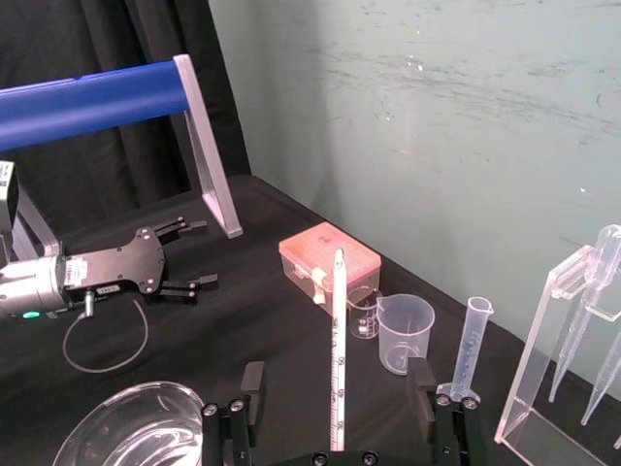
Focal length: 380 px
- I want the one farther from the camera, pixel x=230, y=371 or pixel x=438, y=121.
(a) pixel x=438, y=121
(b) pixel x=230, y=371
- a
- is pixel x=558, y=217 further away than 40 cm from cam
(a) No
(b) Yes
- b
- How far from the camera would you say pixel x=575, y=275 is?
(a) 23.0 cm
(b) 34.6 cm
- a
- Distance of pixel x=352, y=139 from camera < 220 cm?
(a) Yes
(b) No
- a
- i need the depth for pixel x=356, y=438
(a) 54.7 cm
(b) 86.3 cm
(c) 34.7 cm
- c
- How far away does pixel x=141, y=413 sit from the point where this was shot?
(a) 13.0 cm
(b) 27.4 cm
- b
